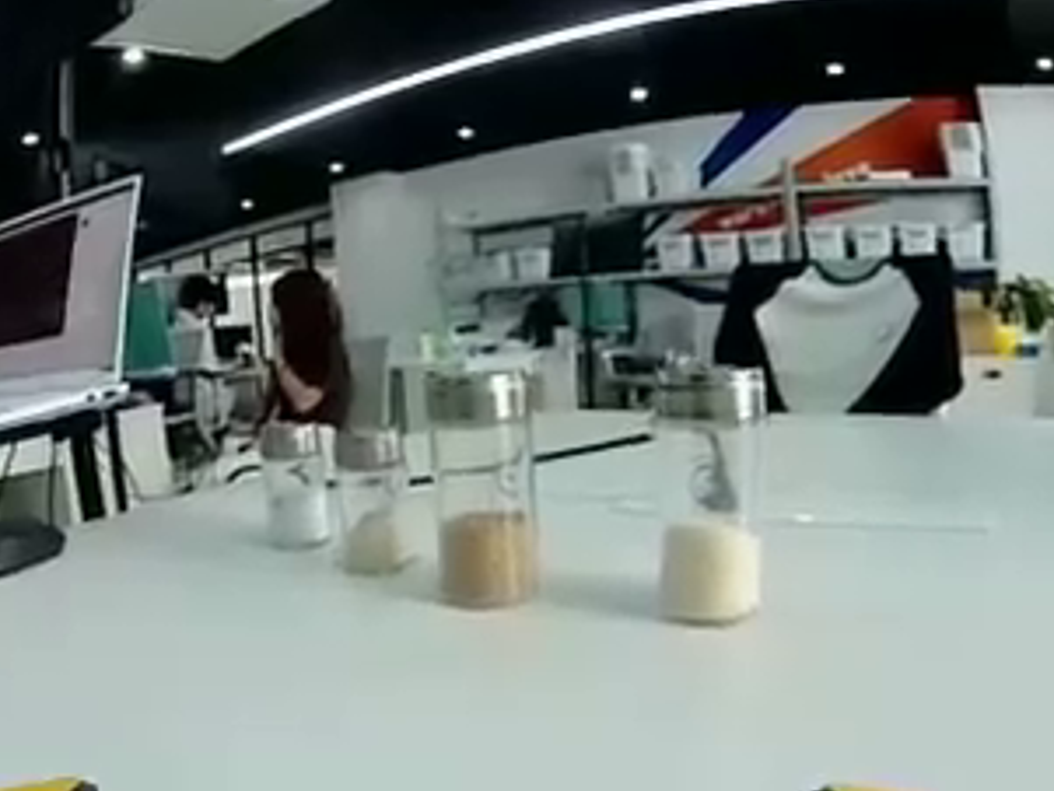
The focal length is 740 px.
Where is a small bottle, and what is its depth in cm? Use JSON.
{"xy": [295, 467], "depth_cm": 51.4}
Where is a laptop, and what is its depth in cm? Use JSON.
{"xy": [47, 306], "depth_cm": 77.8}
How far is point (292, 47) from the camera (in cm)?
394.5
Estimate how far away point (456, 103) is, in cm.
531.5
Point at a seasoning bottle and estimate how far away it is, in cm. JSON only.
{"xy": [481, 411], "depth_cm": 37.2}
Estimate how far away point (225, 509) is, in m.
0.687
